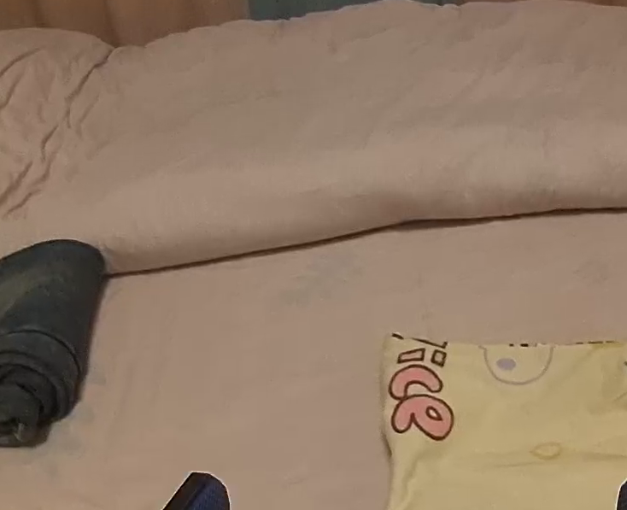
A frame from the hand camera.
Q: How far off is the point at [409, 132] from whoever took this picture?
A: 55.9 centimeters.
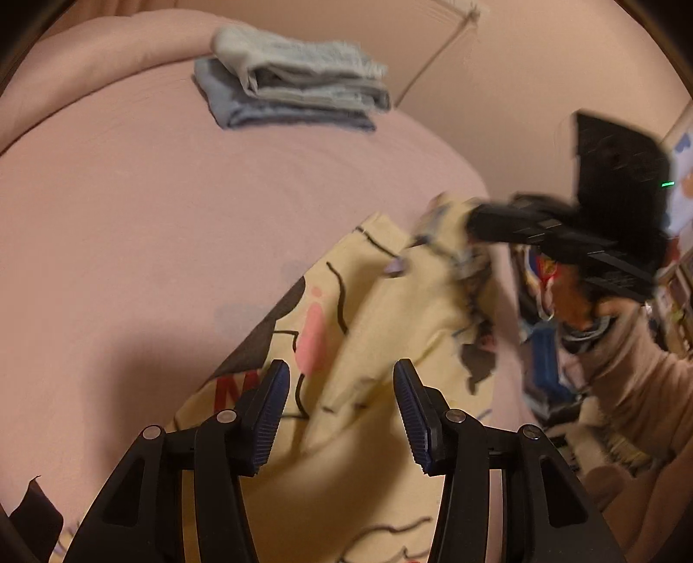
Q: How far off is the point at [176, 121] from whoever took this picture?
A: 19.4 centimeters.
